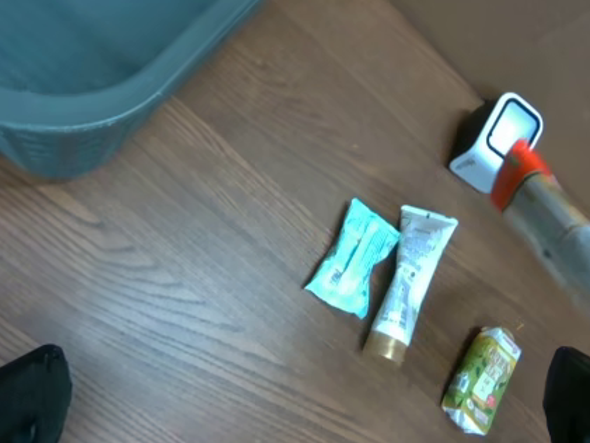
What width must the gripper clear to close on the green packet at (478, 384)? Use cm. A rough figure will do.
Around 7 centimeters across.
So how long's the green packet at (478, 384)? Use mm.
I'd put the green packet at (478, 384) at 139 millimeters.
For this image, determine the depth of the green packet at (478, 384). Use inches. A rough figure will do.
Looks like 22 inches.
